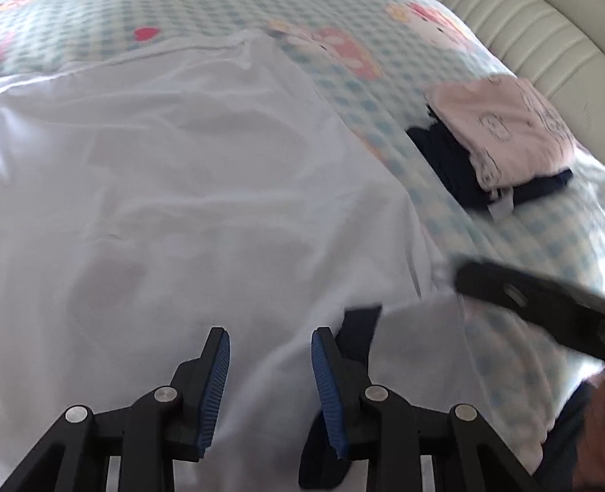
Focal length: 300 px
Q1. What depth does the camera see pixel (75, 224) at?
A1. About 0.132 m.

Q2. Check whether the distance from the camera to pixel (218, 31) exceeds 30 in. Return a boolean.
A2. False

